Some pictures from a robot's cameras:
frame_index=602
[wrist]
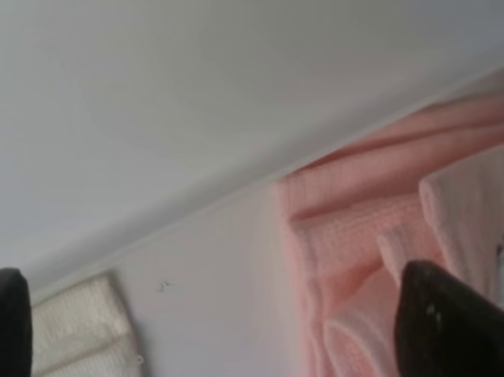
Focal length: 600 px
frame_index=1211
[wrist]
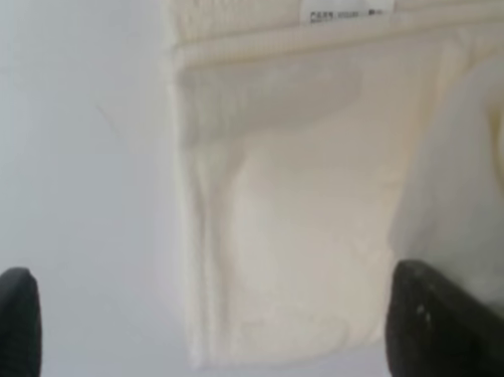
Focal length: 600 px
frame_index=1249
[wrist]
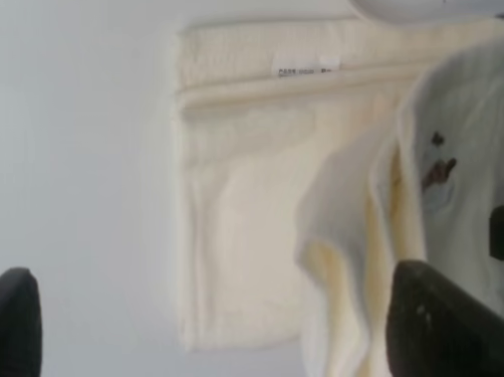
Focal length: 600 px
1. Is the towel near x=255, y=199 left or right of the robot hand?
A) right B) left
A) right
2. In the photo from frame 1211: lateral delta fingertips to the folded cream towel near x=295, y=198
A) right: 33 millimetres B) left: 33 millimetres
A) right: 33 millimetres
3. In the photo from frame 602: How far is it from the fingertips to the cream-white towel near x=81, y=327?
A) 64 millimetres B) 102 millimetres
B) 102 millimetres
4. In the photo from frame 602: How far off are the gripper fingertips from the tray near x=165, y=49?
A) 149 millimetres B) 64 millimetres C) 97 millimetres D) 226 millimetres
C) 97 millimetres
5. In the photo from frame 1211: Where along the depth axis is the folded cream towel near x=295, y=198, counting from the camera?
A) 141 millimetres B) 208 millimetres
B) 208 millimetres
